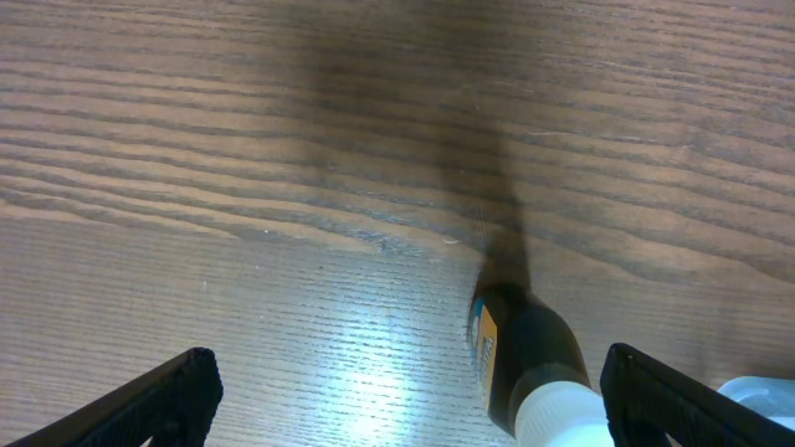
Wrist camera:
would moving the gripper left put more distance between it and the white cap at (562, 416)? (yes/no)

yes

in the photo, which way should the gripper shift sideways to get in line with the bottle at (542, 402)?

right

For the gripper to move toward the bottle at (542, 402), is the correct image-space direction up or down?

down

